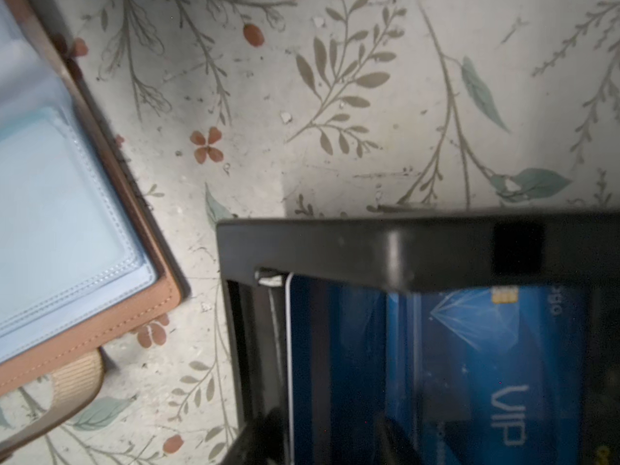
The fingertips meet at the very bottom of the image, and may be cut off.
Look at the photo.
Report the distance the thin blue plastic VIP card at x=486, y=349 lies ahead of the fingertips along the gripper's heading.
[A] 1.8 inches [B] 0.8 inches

[B]

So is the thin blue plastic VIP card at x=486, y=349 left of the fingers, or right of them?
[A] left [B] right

[B]

